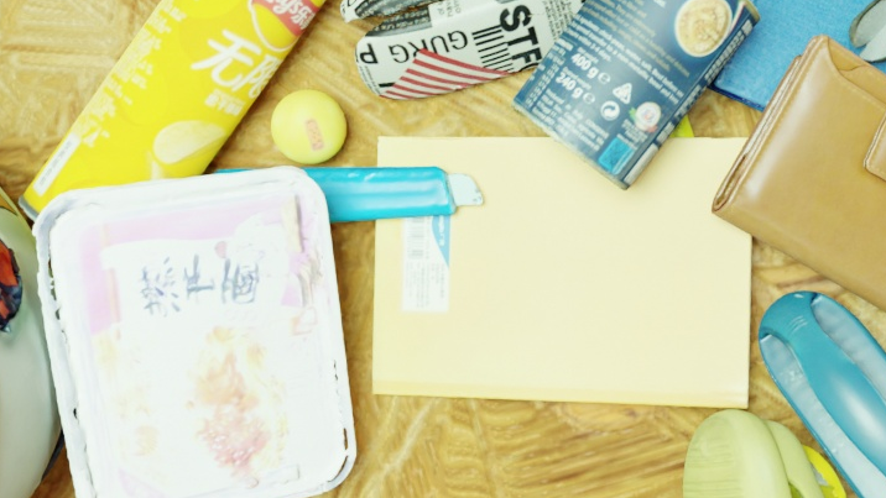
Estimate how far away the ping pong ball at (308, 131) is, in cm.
61.8
